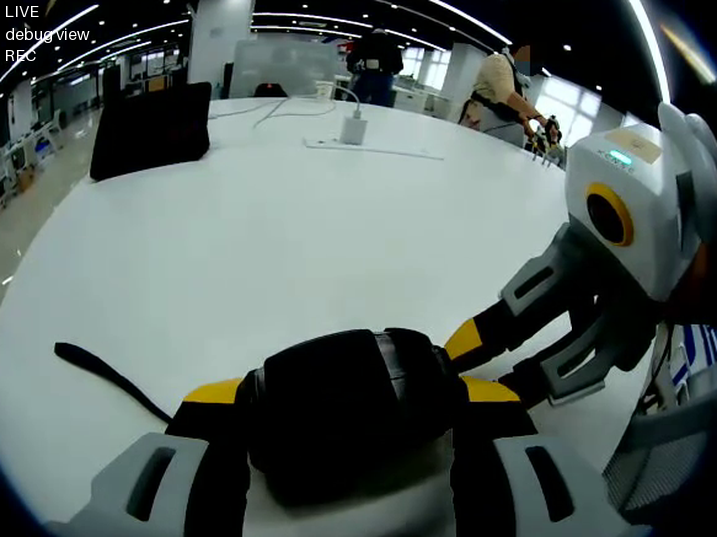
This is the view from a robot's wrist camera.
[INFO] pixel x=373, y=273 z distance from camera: 8.8 in
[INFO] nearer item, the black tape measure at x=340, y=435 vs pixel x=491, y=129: The black tape measure at x=340, y=435
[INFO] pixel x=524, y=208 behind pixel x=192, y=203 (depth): 7.6 in
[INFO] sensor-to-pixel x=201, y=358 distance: 5.4 in
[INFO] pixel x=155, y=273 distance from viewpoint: 6.7 in
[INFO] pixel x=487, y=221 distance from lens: 13.6 in
